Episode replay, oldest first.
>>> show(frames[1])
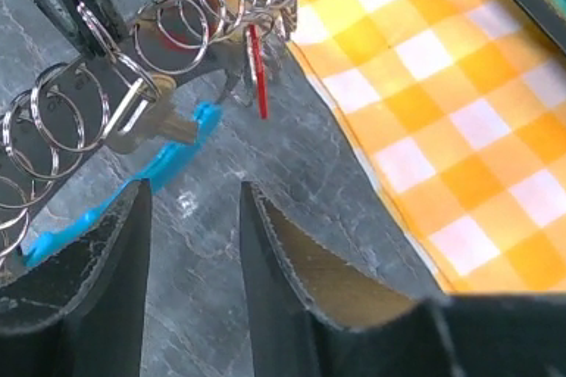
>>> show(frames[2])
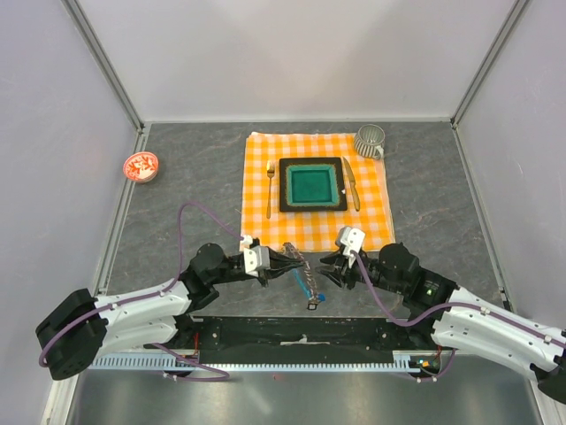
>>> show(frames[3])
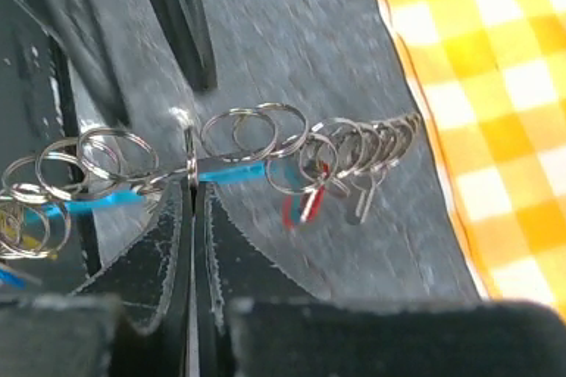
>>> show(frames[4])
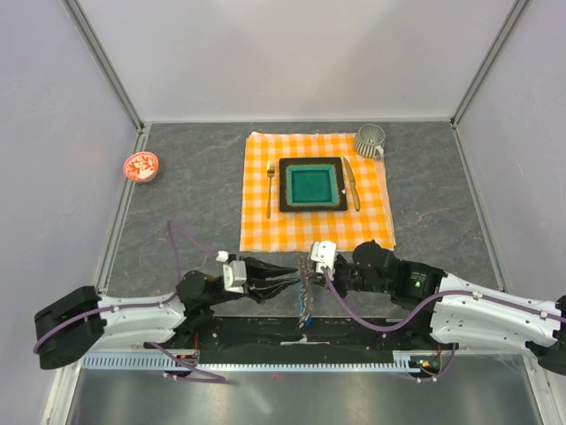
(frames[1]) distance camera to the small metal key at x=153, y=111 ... 15.3 cm
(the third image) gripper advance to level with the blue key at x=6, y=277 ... 4.5 cm
